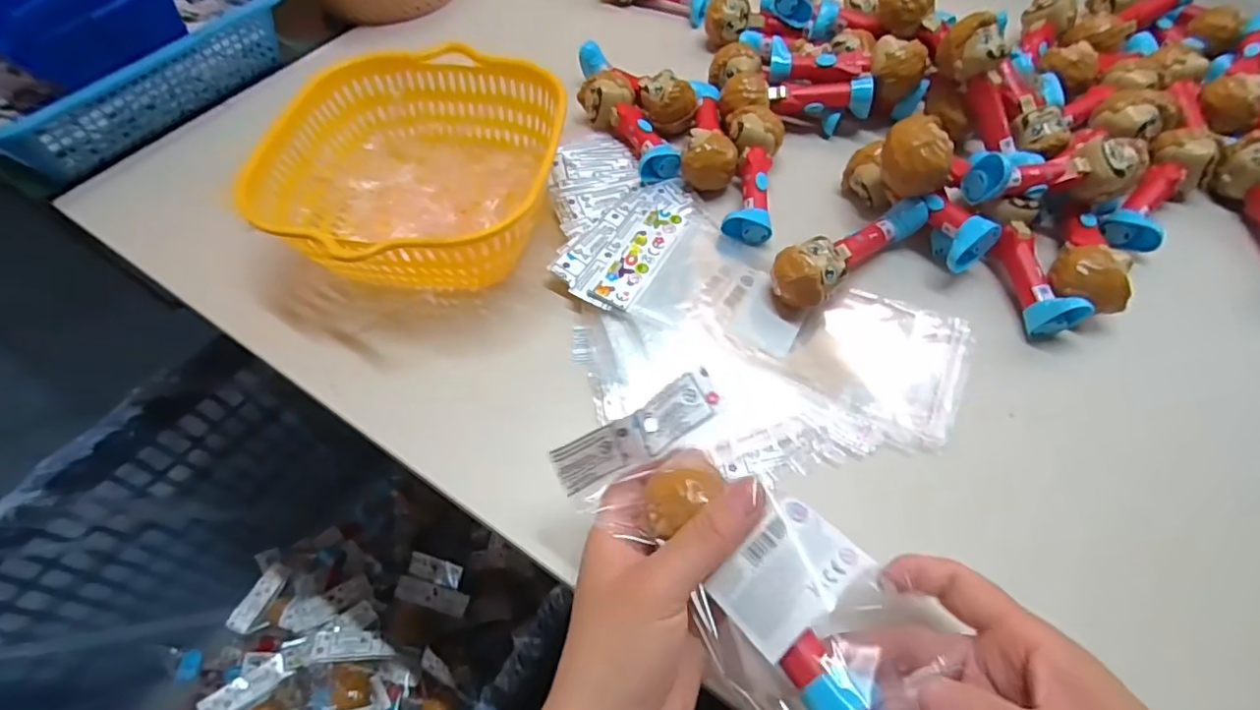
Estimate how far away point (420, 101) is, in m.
0.38
